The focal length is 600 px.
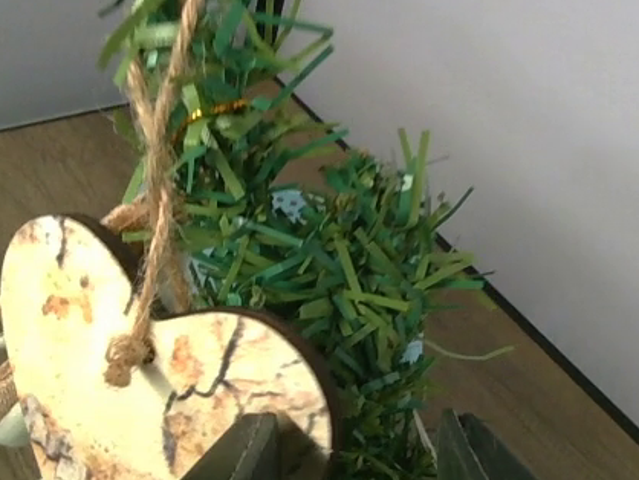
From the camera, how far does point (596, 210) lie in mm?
620

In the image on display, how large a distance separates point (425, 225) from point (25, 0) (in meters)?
0.739

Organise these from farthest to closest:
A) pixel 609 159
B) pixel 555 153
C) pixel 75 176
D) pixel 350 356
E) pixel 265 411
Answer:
pixel 75 176 → pixel 555 153 → pixel 609 159 → pixel 350 356 → pixel 265 411

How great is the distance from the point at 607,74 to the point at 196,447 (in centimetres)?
58.9

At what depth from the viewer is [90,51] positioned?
80.5cm

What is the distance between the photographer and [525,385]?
2.123 ft

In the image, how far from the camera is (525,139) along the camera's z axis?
660 millimetres

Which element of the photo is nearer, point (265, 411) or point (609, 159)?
point (265, 411)

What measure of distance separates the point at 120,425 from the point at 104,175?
0.653 meters

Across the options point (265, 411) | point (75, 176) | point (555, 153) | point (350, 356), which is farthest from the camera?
point (75, 176)

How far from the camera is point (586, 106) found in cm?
59.2

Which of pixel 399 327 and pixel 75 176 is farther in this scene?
pixel 75 176

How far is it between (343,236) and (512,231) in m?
0.644

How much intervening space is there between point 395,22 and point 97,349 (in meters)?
0.718

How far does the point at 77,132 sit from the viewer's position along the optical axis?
0.752m

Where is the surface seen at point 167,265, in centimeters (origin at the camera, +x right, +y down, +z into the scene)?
(-2.5, 0.4, 10.0)

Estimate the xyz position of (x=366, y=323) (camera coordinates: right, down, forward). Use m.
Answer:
(0.009, 0.016, 0.116)

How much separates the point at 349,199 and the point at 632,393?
672 mm

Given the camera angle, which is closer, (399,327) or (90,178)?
(399,327)

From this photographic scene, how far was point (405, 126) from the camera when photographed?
793 millimetres

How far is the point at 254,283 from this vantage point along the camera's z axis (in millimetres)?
105

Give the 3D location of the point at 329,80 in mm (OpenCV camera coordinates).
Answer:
(16, -237, 880)

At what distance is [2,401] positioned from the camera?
0.167m
